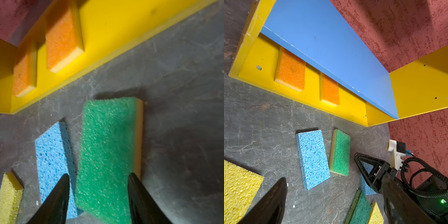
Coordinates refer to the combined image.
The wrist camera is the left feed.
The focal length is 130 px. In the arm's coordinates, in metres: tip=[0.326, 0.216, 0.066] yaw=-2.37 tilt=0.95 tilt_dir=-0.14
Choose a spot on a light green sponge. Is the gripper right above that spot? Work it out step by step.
Light green sponge: pixel (106, 155)
Where the gripper would land: (116, 172)
Error right in the image ≈ -0.011 m
Error up in the image ≈ 0.013 m
Image right, in the arm's axes = (cos(yaw), sin(yaw)) = (cos(-2.37), sin(-2.37)) = (-0.717, -0.697)
Image up, in the arm's axes = (-sin(yaw), cos(yaw)) = (0.697, -0.717)
Move = error right · image right + error up · image up = -0.011 · (-0.717, -0.697) + 0.013 · (0.697, -0.717) = (0.017, -0.002) m
Target = tip + move = (0.326, 0.216) + (0.017, -0.002) = (0.343, 0.214) m
Distance to move = √(0.017² + (-0.002)²) = 0.017 m
Lined up (within 0.02 m)? 0.017 < 0.02, so yes
